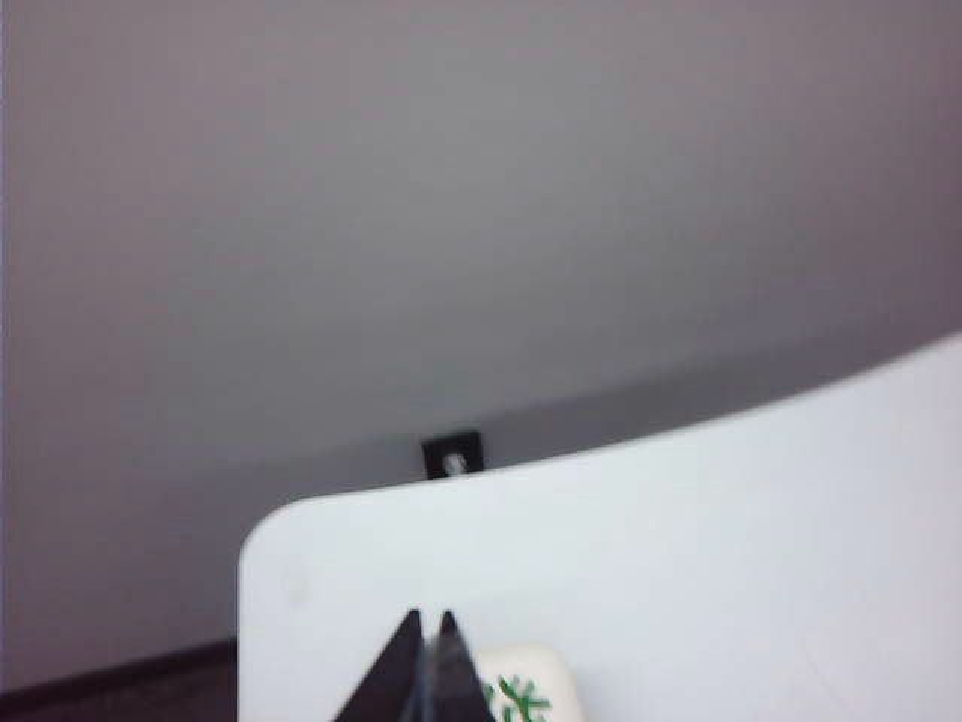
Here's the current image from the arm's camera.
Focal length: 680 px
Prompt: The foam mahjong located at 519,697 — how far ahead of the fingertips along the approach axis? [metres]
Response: 0.162 metres

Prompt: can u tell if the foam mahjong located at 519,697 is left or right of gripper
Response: right

